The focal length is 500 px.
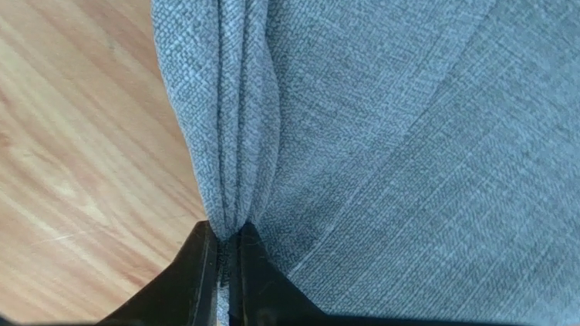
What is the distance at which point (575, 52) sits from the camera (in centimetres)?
12.9

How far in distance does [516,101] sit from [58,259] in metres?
0.151

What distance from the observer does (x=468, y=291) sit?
0.161 m

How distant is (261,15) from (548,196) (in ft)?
0.310

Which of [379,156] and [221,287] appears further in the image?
[379,156]

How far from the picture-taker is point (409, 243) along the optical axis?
0.154m

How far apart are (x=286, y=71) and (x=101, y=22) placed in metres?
0.049

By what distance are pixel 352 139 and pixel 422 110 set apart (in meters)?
0.019

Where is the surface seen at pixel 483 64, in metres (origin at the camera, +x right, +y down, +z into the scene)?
(0.047, -0.024, 0.129)

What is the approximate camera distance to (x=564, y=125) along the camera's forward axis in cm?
13.8

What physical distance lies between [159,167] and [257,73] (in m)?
0.047

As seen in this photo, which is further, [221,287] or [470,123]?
[470,123]

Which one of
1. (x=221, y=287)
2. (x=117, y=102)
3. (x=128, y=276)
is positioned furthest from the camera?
(x=128, y=276)

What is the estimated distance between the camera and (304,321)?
0.112 feet

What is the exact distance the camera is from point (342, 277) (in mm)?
158

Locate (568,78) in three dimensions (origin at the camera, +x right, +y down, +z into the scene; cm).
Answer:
(6.7, -2.1, 13.2)

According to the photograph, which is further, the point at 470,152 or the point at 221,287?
the point at 470,152

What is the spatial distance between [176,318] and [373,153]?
81mm

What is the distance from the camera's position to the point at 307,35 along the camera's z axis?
12.1 centimetres

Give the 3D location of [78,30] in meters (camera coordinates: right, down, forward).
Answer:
(-0.055, -0.035, 0.124)

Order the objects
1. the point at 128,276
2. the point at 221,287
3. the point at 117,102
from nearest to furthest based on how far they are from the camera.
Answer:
the point at 221,287, the point at 117,102, the point at 128,276

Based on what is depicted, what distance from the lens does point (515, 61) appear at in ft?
0.424

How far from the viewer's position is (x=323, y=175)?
0.143 metres
